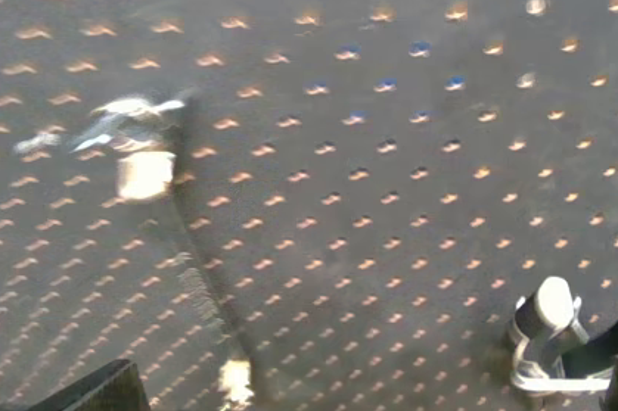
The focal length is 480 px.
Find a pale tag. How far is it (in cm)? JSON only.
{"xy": [137, 159], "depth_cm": 17.6}
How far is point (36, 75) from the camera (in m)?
0.183
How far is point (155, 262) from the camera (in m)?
0.242
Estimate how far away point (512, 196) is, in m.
0.204
